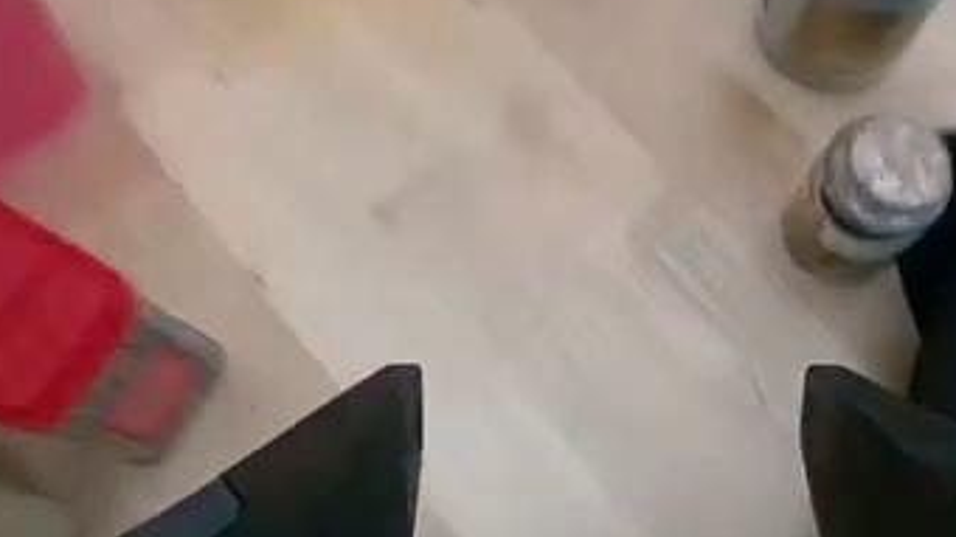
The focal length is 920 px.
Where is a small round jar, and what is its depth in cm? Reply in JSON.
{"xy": [873, 195], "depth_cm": 27.2}
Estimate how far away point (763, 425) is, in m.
0.304
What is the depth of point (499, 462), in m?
0.301
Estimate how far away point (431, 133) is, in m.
0.343
